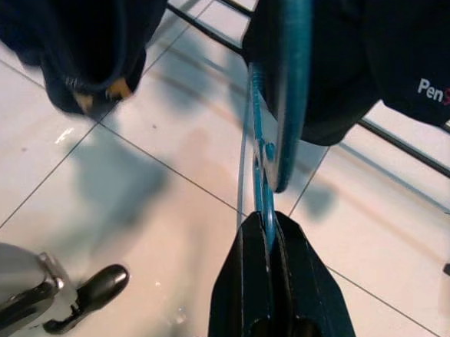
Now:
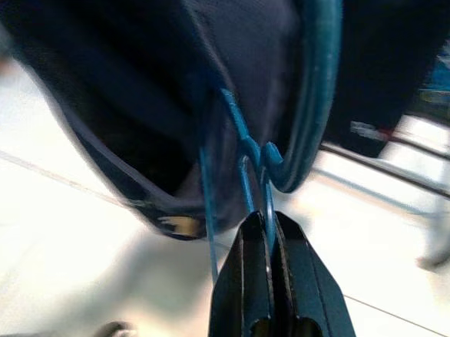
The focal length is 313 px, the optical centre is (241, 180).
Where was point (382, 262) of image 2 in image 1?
[403, 258]
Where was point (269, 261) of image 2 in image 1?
on the gripper
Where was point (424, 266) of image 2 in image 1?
[447, 272]
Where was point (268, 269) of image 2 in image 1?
on the gripper
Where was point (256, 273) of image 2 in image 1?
on the gripper
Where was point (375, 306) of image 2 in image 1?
[386, 302]
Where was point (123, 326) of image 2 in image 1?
[124, 272]
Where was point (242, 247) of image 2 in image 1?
on the gripper
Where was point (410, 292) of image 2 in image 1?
[427, 295]
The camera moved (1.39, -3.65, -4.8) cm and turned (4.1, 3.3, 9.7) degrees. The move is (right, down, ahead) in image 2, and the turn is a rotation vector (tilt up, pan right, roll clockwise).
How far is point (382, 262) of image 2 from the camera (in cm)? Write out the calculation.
Same point in image 1: (403, 258)
Lens distortion: small
With the camera's turn undone = (403, 258) rotated by (-4.1, -3.3, -9.7) degrees = (396, 253)
Parallax in x = 396 - 382 = 14 px
Pixels from centre = 396 - 241 = 155 px
Depth = (focal length * move right - pixels from centre * move ahead) / parallax = (313 * 1.39 - 155 * (-4.8)) / 14 = (435.07 - (-744)) / 14 = 1179.07 / 14 = 84.2 cm
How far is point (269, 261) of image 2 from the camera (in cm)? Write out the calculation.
Same point in image 1: it moves with the camera, so can't triangulate
Depth by eye ≈ 7.8 cm
